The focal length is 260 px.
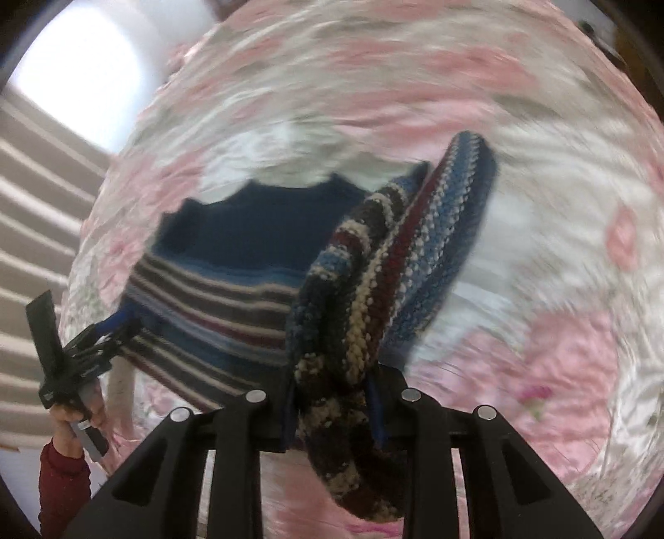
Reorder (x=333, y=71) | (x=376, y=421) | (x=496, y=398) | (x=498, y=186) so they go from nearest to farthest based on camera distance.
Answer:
(x=376, y=421), (x=496, y=398), (x=498, y=186), (x=333, y=71)

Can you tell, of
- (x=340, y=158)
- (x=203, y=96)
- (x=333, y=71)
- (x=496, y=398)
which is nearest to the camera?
(x=496, y=398)

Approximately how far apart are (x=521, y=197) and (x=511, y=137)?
86 mm

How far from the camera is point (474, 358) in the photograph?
18.6 centimetres

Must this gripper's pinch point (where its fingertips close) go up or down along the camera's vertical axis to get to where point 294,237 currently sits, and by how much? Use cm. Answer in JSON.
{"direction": "up", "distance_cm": 8.6}

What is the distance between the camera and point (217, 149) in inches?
14.57

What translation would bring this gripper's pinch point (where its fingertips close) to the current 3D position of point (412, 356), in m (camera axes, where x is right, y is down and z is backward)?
(0.068, 0.027, -0.077)

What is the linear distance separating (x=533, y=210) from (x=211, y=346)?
0.38 m

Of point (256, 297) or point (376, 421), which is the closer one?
point (376, 421)

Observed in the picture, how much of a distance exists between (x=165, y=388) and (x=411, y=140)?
45.6 centimetres

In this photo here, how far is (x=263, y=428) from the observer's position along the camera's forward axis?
0.06 m

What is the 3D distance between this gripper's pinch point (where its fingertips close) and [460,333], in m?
0.13

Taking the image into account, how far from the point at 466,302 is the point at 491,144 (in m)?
0.19

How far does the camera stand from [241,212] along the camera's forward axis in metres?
0.32

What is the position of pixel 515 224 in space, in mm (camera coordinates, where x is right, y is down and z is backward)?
(180, -57, -199)

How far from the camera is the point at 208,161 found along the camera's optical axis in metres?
0.37

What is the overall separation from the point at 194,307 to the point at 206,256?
0.07 m

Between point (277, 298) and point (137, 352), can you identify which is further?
point (137, 352)

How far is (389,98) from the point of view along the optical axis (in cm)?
29.4

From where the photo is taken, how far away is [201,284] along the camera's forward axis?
0.958 feet

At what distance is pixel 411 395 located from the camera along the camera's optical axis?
0.237 feet

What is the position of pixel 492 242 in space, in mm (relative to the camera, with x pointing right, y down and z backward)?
(152, -38, -207)

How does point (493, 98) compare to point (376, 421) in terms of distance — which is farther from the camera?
point (493, 98)

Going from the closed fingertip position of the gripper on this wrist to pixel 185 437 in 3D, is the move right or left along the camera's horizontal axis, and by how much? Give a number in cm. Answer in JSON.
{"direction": "left", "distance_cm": 4.1}

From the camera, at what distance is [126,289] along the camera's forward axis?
12.46 inches

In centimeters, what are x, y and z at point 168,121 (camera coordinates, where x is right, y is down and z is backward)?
(-46.5, -45.9, -50.9)
